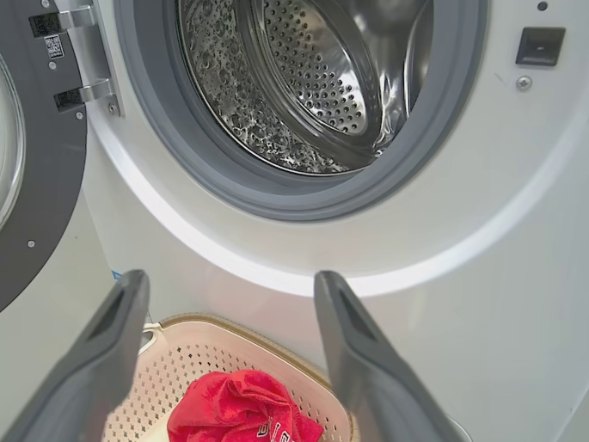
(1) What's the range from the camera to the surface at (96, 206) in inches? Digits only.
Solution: 19.6
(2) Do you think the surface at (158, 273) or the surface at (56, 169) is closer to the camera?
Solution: surface at (56, 169)
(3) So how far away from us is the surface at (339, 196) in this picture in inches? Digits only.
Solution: 14.3
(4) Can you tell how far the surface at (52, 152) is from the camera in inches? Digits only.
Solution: 15.5
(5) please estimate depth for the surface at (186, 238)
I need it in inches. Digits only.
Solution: 18.0
